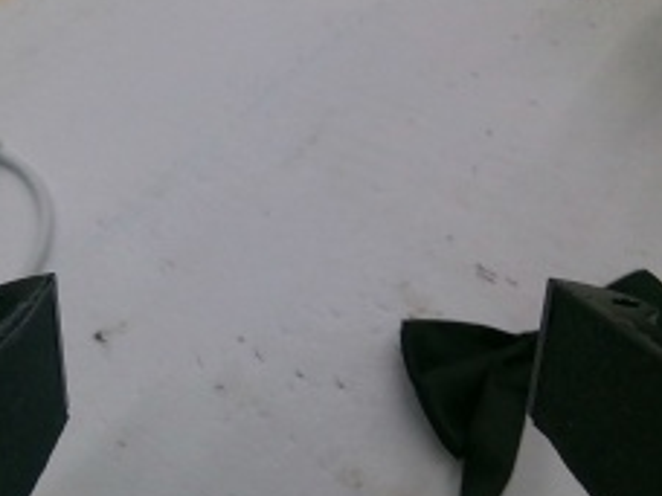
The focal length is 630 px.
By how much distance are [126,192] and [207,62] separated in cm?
10.2

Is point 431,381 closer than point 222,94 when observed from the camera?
Yes

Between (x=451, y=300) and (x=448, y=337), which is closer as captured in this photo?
(x=448, y=337)

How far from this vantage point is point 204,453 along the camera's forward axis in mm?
196

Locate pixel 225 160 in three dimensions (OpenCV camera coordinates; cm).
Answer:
(-4.9, -4.0, 28.6)

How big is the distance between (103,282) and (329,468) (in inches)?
4.46

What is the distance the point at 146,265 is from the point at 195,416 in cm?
7.0

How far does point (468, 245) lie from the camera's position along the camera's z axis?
0.259 m

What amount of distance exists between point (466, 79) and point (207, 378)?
0.669 feet

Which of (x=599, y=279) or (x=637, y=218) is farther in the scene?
(x=637, y=218)

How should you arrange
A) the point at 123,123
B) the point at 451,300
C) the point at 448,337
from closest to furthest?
the point at 448,337 < the point at 451,300 < the point at 123,123

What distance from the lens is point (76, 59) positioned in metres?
0.337

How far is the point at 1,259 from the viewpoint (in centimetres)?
24.3

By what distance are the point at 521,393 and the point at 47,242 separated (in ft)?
0.619

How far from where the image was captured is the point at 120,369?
0.702 feet

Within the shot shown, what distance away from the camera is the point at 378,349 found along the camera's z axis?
22.5cm

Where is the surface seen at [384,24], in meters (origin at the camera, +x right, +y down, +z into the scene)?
(0.028, -0.123, 0.362)

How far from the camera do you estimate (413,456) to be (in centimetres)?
20.0

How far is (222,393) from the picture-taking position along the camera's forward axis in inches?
8.28

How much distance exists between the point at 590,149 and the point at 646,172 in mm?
24

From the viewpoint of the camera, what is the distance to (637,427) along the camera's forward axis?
0.083 m

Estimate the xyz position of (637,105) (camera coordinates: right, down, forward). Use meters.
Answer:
(0.140, -0.065, 0.320)

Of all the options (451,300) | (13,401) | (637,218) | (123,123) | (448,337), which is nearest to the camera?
(13,401)
